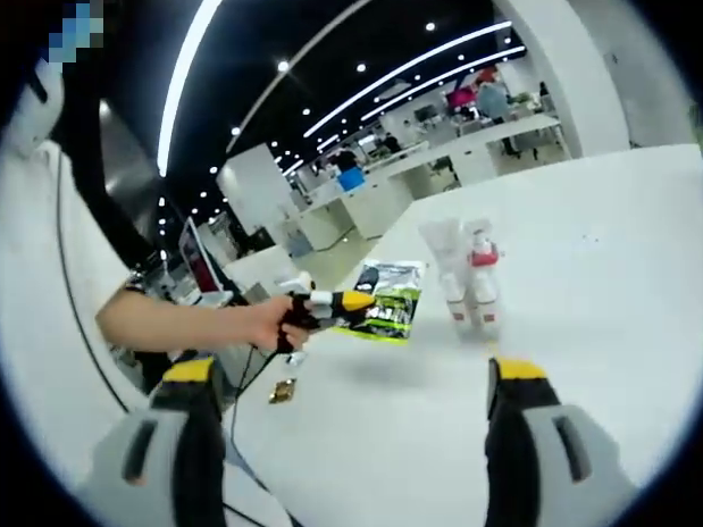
Depth to the flat glossy green packet at (387, 310), please.
Options: 20.1 inches | 13.5 inches | 9.1 inches
13.5 inches

Based on this photo, what's the distance between the flat glossy green packet at (387, 310) and pixel (535, 328)?
Options: 5.4 inches | 1.9 inches | 3.2 inches | 9.2 inches
9.2 inches

What's the distance from my viewpoint to pixel (334, 132)?
Options: 117.7 inches | 69.8 inches | 198.5 inches
198.5 inches

What's the straight distance from pixel (457, 403) over to pixel (387, 444)?
Options: 4.1 inches | 6.0 inches
4.1 inches

How distant is pixel (331, 379) from pixel (321, 235)?
Options: 137.8 inches | 74.8 inches
137.8 inches

Work out how far pixel (331, 379) is from the camera's viewpoint.
Options: 11.2 inches | 16.1 inches
16.1 inches

